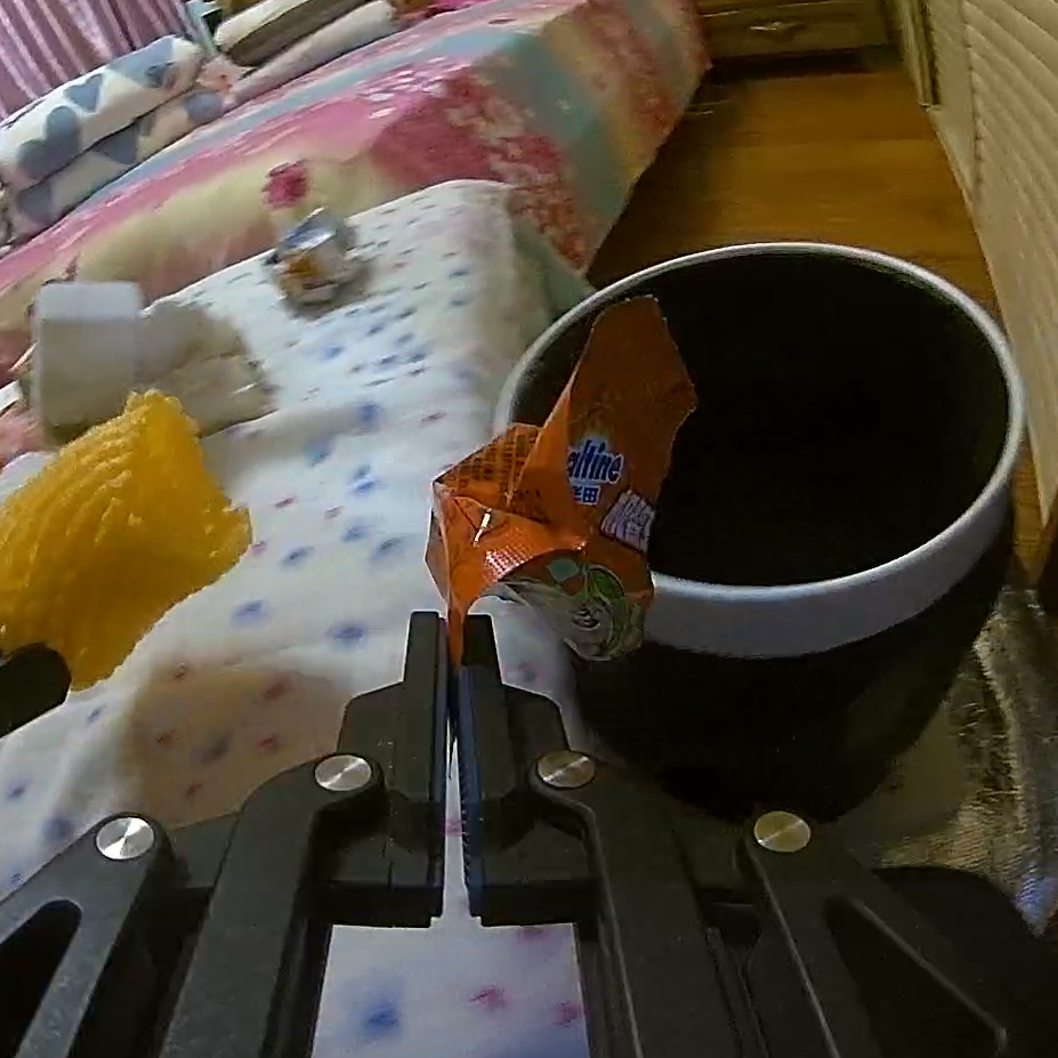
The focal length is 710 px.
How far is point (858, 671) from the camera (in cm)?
16.0
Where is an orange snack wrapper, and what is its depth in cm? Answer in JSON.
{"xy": [548, 515], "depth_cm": 11.5}
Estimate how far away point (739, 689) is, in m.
0.169
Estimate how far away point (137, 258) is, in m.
0.946
